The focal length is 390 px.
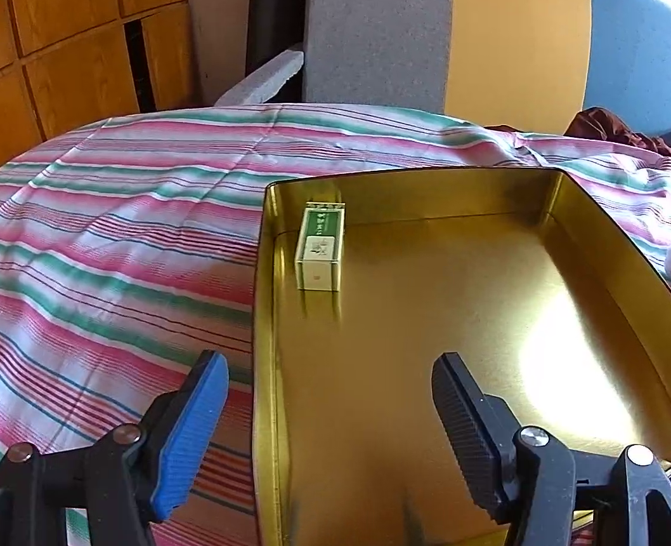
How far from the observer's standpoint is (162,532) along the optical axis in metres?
0.158

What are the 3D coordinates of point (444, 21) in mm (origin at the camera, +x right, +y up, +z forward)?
(275, 619, 793)

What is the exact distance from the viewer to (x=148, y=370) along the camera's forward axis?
0.236 metres

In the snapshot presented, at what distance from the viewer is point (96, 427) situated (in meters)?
0.199

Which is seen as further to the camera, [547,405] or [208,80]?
[208,80]

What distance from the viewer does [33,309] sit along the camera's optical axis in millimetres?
262

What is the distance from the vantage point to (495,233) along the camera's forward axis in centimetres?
33.1

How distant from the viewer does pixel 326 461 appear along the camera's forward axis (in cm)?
19.3

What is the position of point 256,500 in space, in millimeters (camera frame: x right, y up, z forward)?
(-29, -87, 128)

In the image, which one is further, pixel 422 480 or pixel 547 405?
pixel 547 405

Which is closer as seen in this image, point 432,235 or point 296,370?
point 296,370

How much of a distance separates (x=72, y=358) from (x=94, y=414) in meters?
0.058

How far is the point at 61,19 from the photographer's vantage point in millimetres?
589

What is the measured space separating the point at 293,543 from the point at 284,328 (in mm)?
140

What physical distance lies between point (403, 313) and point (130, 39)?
110.8cm

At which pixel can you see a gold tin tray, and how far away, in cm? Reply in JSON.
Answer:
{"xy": [458, 538], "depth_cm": 15.8}

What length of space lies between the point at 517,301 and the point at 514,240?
0.073 metres

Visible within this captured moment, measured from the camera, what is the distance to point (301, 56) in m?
0.911
